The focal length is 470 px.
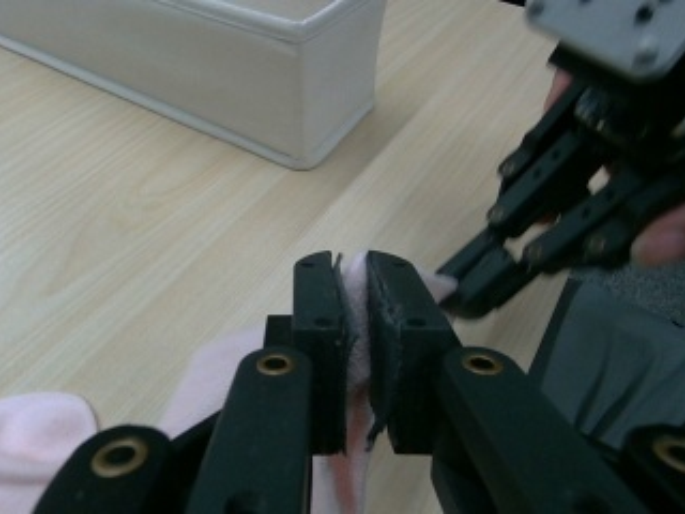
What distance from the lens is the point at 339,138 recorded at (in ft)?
1.120

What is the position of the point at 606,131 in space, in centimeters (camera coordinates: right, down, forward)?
(10.3, -4.9, 18.7)

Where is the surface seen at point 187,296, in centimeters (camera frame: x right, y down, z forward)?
(-8.9, 2.3, 26.0)

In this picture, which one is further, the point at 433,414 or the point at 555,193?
the point at 555,193

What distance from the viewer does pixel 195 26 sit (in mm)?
278

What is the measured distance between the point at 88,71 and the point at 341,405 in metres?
0.404

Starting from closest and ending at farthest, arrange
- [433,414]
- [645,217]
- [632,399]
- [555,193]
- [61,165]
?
[433,414] < [645,217] < [555,193] < [632,399] < [61,165]

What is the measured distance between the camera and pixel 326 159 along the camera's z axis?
0.335 meters

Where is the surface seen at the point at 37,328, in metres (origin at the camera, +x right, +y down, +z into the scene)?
(-0.166, 0.039, 0.241)

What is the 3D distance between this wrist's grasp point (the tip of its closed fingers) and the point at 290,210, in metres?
0.198

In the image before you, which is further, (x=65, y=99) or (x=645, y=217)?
(x=65, y=99)

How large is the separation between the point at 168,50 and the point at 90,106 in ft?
0.343

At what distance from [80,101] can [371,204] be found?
0.258 meters

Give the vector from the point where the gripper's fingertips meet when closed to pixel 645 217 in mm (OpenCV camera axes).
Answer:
(105, -21, 57)

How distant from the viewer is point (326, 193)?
0.315m

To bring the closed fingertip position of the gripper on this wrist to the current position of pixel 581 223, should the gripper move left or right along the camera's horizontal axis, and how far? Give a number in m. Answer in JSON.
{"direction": "right", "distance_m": 0.091}

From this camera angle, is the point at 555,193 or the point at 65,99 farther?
the point at 65,99

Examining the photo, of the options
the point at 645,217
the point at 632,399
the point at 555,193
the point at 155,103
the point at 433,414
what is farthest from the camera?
the point at 155,103

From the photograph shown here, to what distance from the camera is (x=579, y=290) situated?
32.2cm

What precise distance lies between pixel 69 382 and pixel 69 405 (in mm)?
13

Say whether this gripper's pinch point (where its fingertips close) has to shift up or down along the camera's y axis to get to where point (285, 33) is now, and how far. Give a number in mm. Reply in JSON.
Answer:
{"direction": "up", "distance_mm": 130}

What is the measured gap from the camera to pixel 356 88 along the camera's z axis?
331 millimetres

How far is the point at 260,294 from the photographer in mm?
264

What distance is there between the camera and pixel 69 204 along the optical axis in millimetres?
298

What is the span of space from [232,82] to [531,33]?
31.7 cm

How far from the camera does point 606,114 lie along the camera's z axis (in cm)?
18.8

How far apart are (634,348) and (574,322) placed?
3.6cm
